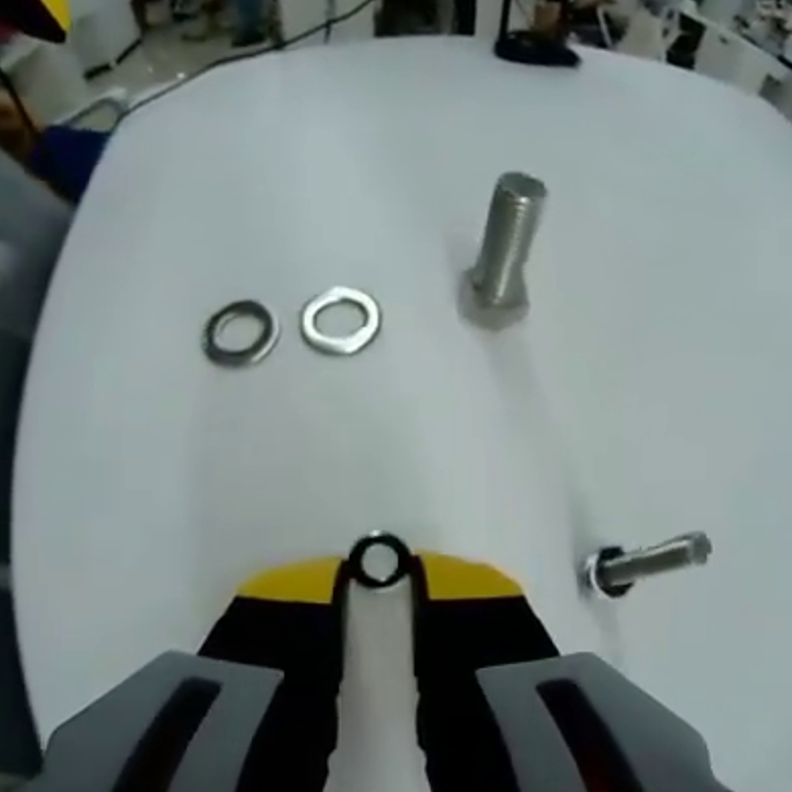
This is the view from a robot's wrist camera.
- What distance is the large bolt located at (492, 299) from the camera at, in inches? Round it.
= 7
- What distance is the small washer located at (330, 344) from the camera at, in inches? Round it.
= 7
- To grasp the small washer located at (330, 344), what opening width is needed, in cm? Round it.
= 3
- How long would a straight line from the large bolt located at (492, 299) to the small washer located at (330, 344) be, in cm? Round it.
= 7
